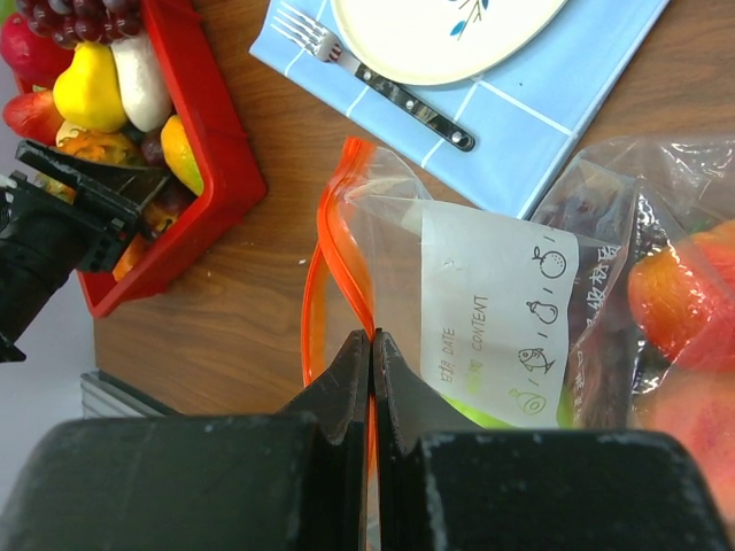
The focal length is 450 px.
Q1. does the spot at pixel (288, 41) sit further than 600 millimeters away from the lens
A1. No.

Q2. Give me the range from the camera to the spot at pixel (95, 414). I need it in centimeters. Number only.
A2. 73.4

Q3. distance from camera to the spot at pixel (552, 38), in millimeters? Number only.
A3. 278

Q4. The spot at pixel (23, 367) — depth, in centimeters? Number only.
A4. 67.7

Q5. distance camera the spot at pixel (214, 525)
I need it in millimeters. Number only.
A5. 29

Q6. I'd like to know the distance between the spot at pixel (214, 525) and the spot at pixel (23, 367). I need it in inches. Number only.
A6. 33.2

